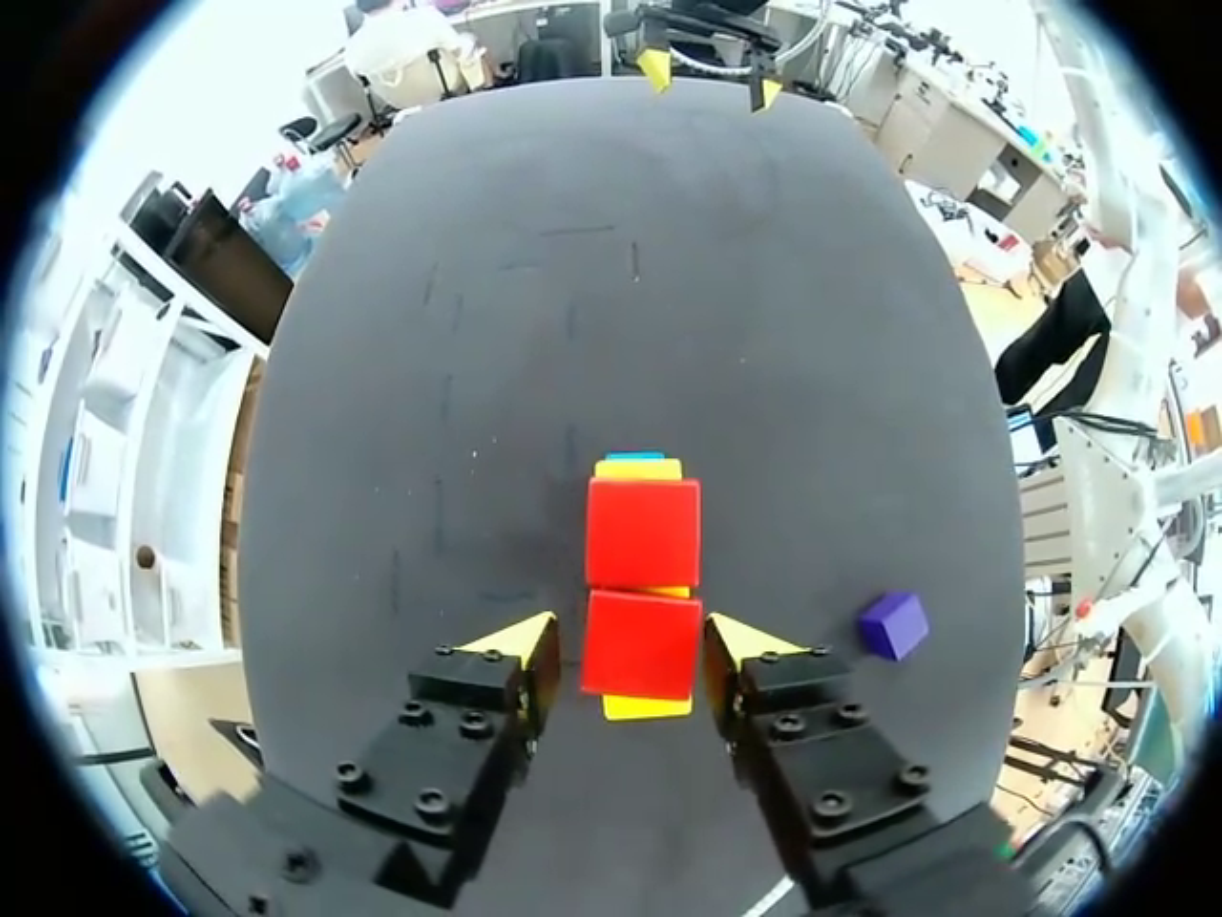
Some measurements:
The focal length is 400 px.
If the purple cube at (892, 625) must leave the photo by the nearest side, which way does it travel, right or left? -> right
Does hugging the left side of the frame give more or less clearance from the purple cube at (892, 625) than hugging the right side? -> more
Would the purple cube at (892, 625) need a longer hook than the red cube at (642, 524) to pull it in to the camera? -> yes
